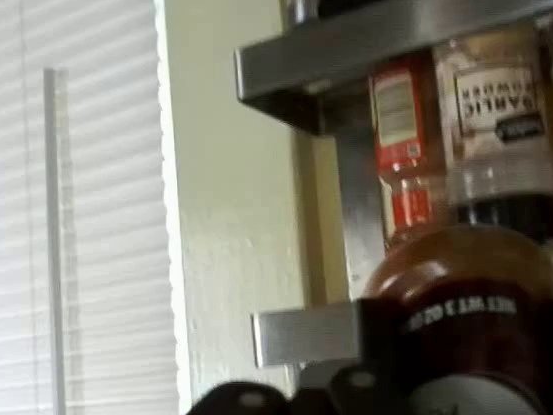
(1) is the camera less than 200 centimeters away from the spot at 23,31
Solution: yes
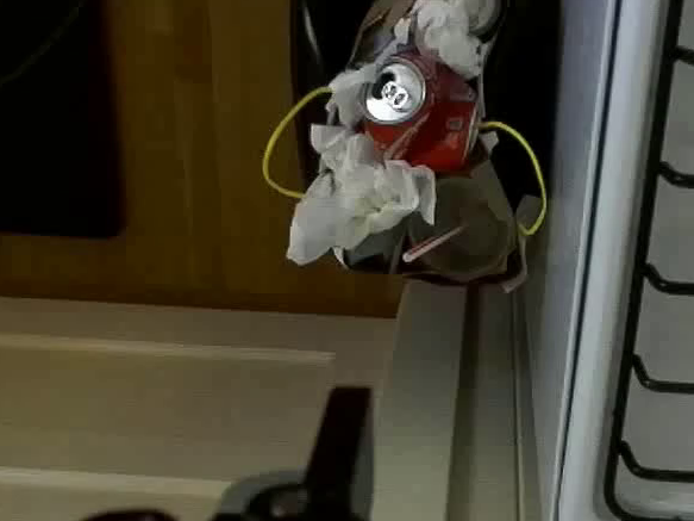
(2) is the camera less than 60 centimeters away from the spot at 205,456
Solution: no
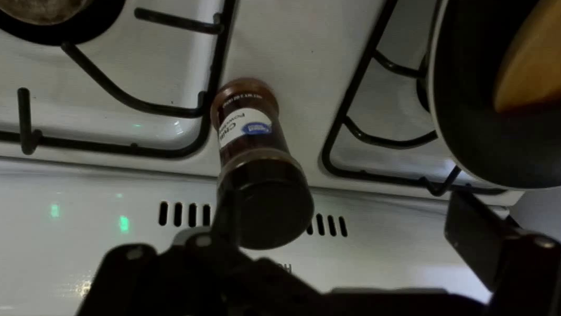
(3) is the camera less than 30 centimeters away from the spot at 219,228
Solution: yes
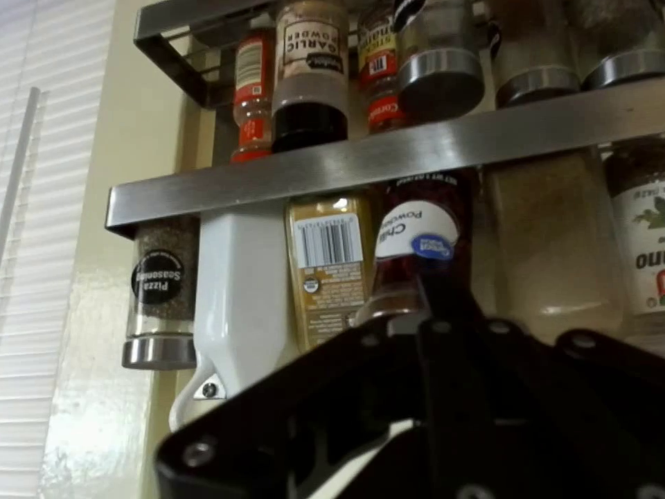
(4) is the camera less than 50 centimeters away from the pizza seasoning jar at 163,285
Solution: yes
